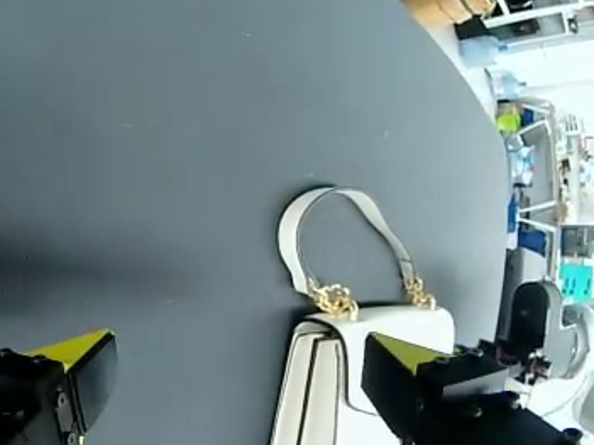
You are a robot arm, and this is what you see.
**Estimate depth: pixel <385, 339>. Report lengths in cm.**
10.6 centimetres.

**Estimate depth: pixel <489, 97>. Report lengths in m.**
3.887 metres.

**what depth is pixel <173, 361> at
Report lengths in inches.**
7.1 inches.

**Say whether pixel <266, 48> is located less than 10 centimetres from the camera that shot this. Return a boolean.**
False

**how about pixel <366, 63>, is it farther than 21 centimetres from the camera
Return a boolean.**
True

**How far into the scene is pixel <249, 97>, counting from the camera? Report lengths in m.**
0.214 metres.

